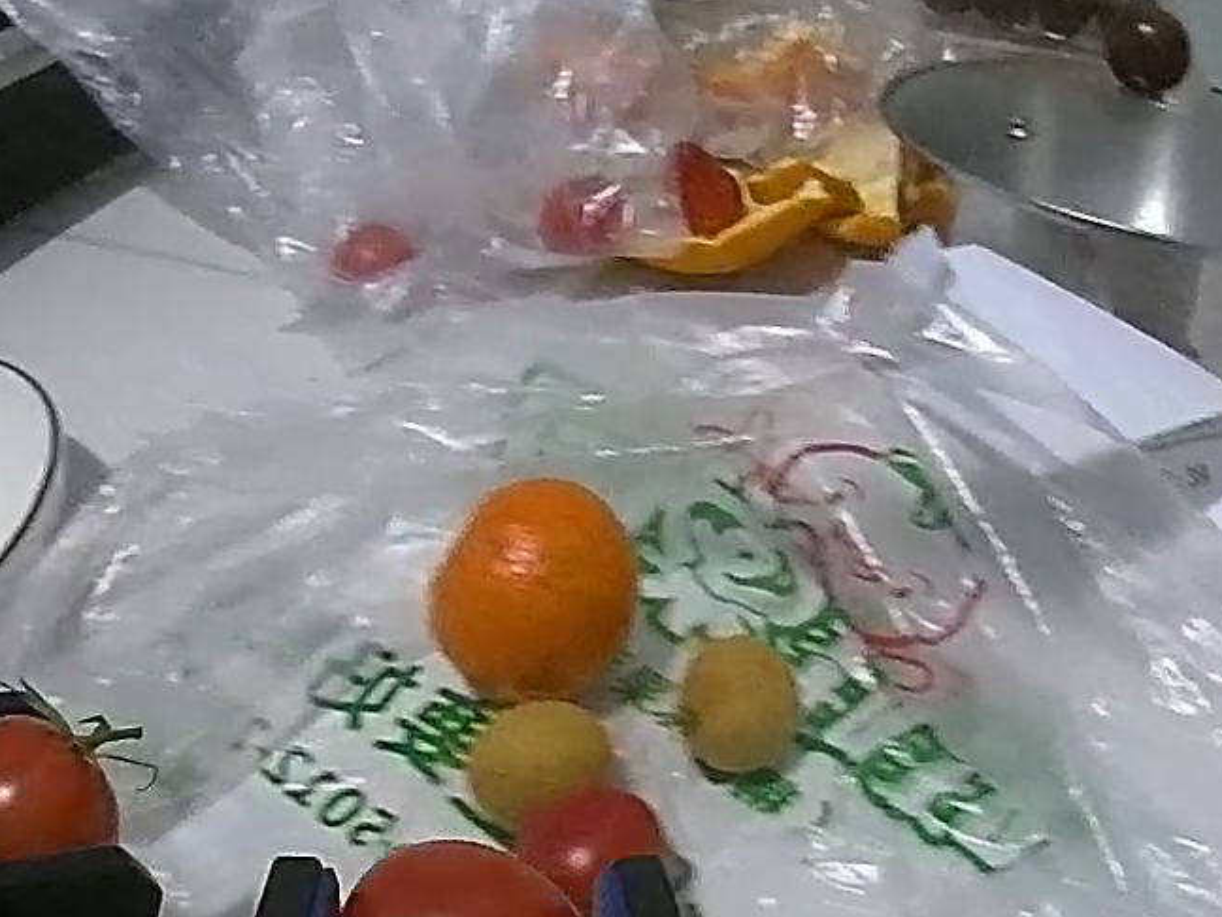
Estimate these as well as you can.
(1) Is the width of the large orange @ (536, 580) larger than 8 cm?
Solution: No.
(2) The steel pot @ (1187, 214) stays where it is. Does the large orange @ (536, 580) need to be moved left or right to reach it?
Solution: right
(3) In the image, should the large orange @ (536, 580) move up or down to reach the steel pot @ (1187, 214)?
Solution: up
